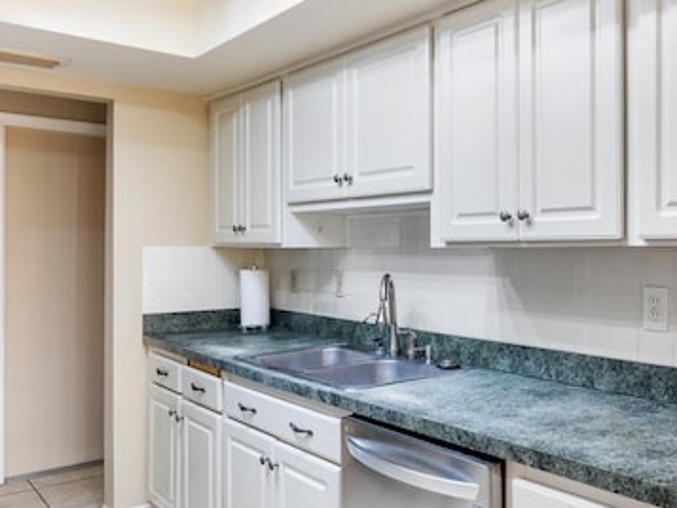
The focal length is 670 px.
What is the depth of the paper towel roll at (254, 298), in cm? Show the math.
Endpoints: (254, 267), (255, 329)
Physical size ≈ 31.5 cm
Size in the image = √((255 - 254)² + (329 - 267)²) = 62 px
Depth = focal length · physical size / size in the image = 670 · 31.5 / 62 = 340.4 cm
